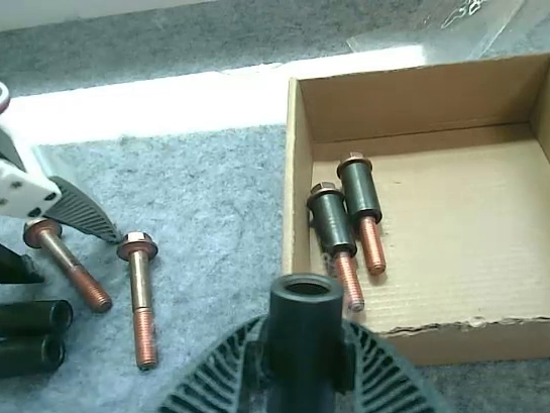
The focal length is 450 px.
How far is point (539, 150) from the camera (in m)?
0.274
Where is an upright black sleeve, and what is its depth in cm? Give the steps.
Pixel: (304, 353)
Edge pixels: (259, 349), (354, 353)
Size in pixels = √((354 − 259)² + (353 − 349)²) = 95 px
Actual size ≈ 2.5 cm
Depth = focal length × actual size ÷ size in pixels = 450 × 2.5 ÷ 95 = 11.8 cm
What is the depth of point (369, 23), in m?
0.374
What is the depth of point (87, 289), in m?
0.241
